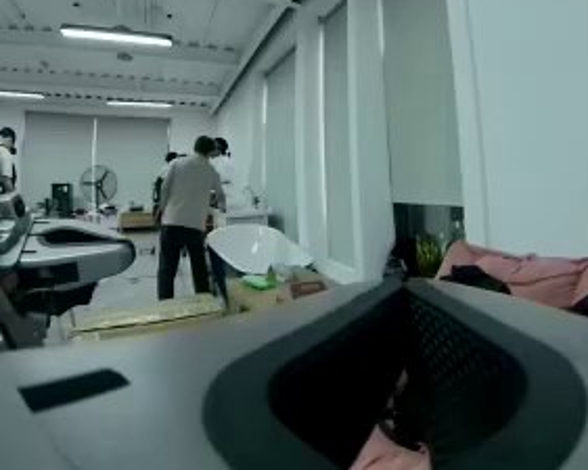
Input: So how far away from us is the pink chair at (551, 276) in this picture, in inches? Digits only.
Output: 31.0
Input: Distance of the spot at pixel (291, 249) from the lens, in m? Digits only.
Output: 3.077
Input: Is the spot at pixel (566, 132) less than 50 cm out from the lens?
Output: Nope
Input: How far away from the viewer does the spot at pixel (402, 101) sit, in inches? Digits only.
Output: 67.0
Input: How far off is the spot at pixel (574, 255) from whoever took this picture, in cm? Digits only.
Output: 76.2
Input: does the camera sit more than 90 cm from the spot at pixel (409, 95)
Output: Yep
